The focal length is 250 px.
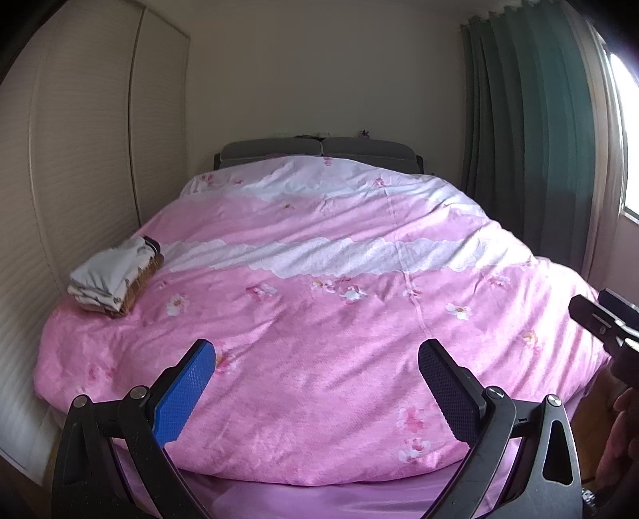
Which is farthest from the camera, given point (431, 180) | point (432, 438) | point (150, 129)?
point (150, 129)

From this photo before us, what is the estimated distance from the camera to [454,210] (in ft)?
2.613

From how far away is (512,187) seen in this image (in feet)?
4.928

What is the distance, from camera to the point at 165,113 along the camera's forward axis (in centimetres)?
150.7

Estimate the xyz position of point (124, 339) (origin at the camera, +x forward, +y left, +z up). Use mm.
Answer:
(365, 379, -137)

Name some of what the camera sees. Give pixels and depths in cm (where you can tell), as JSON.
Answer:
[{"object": "brown woven basket", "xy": [138, 290], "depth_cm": 50.0}, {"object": "smooth purple sheet", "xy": [320, 499]}]

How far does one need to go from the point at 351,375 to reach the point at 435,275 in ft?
1.173

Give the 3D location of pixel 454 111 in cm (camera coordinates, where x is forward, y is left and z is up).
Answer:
(191.5, -150.5, 172.7)

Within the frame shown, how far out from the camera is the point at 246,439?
10.09 inches

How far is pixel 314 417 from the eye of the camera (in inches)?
11.26

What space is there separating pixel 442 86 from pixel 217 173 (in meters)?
2.450

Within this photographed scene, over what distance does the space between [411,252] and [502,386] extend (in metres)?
0.419

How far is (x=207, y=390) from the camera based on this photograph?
302 millimetres

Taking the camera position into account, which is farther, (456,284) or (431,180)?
(431,180)

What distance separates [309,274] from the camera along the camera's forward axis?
0.579 m

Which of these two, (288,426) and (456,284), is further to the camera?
(456,284)

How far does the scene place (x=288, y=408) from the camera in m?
0.294

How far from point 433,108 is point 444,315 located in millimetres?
2505
